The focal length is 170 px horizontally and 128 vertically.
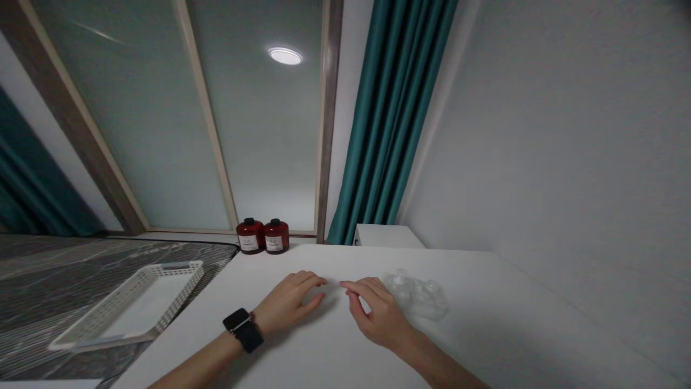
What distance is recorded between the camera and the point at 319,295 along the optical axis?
0.329 m

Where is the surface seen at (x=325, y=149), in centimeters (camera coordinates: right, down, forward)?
(-13.8, -44.8, 119.3)

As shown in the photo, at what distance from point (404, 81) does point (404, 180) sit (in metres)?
0.717

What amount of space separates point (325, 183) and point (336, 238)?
67.9 cm

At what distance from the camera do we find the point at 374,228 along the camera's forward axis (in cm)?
113.9

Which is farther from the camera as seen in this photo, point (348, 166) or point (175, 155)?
point (175, 155)

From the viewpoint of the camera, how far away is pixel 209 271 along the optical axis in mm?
672

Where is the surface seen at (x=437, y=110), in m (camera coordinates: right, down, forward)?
(0.590, -0.731, 1.083)

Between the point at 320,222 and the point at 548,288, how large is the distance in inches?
51.53

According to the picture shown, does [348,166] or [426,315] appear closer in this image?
[426,315]

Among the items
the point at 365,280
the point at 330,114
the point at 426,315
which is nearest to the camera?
the point at 365,280

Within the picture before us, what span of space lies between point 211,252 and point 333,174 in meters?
0.903

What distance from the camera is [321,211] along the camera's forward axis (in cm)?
150.3

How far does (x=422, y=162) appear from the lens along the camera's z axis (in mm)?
1259

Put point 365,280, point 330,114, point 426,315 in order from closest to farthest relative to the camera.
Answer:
point 365,280 → point 426,315 → point 330,114

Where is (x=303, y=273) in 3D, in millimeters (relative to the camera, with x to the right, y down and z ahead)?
(-90, 218, 364)

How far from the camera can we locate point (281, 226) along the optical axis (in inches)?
21.11

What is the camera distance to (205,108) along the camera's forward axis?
1.137m

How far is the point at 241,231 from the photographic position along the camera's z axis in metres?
0.508

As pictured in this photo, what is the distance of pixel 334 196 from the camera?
1.333 m

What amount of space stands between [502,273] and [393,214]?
0.769 meters

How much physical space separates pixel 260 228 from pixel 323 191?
883mm
